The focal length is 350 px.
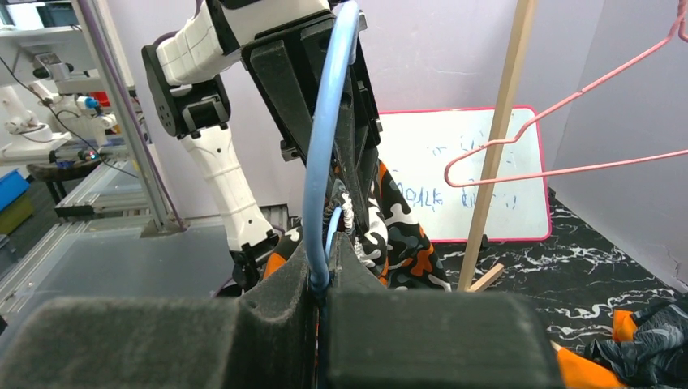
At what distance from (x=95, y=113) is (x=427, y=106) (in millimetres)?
1059

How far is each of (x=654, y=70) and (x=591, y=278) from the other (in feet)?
1.39

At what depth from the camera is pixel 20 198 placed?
2187 millimetres

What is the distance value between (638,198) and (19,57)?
4.419 feet

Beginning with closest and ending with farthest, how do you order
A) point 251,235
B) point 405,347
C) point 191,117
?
1. point 405,347
2. point 191,117
3. point 251,235

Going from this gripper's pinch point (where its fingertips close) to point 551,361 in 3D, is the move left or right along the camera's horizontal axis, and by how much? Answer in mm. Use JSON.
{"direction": "right", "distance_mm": 26}

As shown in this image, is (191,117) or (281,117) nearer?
(281,117)

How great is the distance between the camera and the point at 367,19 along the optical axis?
2.373 feet

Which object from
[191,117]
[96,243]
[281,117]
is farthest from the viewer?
[96,243]

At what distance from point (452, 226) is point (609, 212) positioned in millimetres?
395

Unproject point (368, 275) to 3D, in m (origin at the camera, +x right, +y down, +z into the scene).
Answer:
(0.006, 0.021, 0.093)

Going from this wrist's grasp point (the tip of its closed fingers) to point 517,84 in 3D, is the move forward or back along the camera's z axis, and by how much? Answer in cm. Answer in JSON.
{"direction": "forward", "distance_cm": 26.4}

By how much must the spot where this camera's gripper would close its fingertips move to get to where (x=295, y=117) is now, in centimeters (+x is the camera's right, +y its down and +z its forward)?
(-2.2, -6.7, 6.6)

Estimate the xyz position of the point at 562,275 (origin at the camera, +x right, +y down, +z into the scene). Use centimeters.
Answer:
(43.4, 15.3, 69.3)

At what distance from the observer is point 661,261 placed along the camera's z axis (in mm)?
695

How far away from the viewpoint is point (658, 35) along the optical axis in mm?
667

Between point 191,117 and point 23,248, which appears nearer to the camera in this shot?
point 191,117

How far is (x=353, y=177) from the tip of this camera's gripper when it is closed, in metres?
0.07

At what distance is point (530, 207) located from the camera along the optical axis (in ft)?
2.41

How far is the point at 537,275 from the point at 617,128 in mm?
388

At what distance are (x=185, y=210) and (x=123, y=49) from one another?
38.0 cm

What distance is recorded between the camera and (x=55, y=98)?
3.556 feet

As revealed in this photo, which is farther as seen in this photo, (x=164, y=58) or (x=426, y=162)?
(x=426, y=162)

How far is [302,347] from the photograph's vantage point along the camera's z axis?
0.07 meters

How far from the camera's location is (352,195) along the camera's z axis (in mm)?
214

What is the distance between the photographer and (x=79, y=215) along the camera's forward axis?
0.92m

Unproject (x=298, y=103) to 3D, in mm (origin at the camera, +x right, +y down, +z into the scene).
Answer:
(-28, -57, 212)
